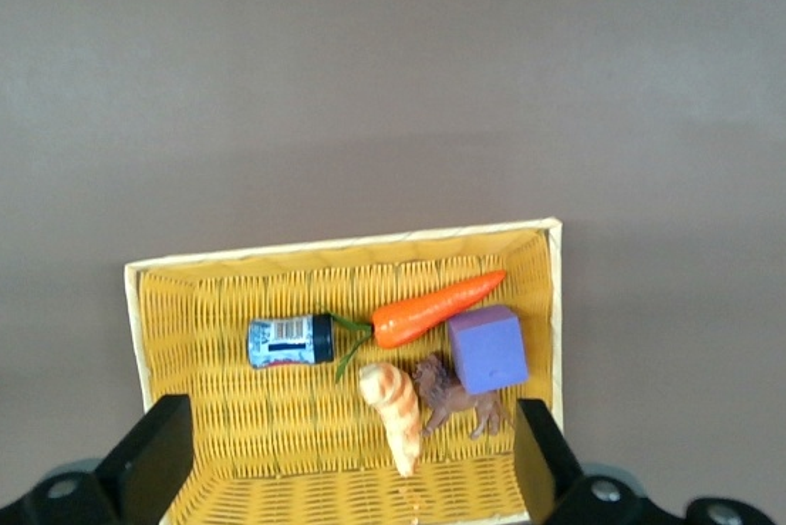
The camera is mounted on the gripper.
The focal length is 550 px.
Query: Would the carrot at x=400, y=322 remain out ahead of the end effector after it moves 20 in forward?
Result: no
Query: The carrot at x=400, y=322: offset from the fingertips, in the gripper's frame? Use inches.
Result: 0.7 in right; 3.5 in down; 13.8 in forward
